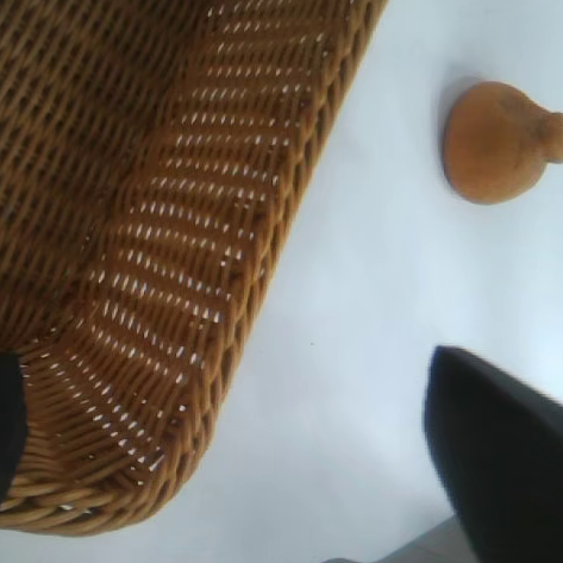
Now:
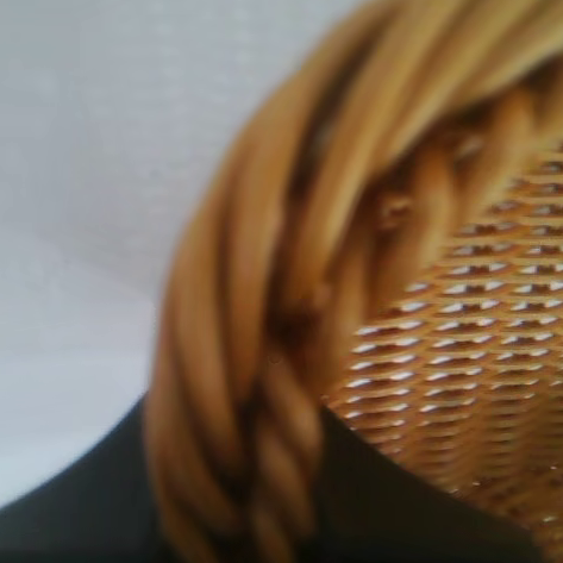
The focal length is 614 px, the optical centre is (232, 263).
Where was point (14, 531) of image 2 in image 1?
on the gripper
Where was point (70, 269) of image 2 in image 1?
out of view
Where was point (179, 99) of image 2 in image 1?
out of view
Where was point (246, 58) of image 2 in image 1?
out of view
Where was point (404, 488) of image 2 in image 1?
on the gripper
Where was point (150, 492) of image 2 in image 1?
on the gripper
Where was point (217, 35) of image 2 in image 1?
out of view
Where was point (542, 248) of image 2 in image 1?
out of view
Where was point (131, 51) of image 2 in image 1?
out of view
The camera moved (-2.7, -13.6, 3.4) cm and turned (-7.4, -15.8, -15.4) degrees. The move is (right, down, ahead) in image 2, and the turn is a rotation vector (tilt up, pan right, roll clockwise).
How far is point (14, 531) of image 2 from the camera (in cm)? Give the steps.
Same point in image 1: it moves with the camera, so can't triangulate
Depth ≈ 5.8 cm
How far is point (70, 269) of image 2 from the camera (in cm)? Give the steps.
Same point in image 1: out of view, so can't triangulate
Depth ≈ 15.2 cm
